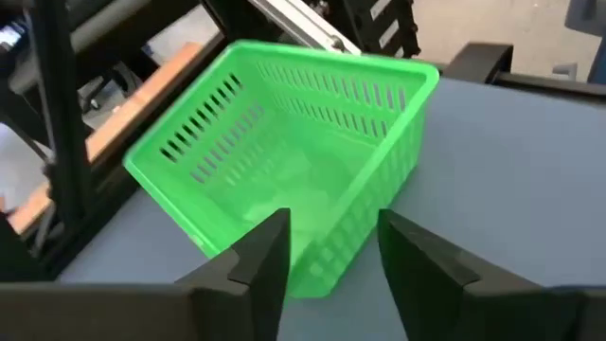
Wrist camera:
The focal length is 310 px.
The point at <397, 82> lies at roughly 5.0 inches from the camera.
The nearer to the camera, of the point at <577, 318> and the point at <484, 118>, is the point at <577, 318>.
From the viewpoint of this photo, the point at <178, 169> is 7.9 inches away.
Depth comparison of the point at <282, 279> and the point at <158, 260>: the farther is the point at <158, 260>.
The segment joining the point at <158, 260> and the point at <178, 169> has a length of 2.5 inches.
In this image, the depth of the point at <362, 180> is roughly 4.2 inches.
The point at <484, 118> and the point at <397, 82> sit about 2.7 inches from each other.
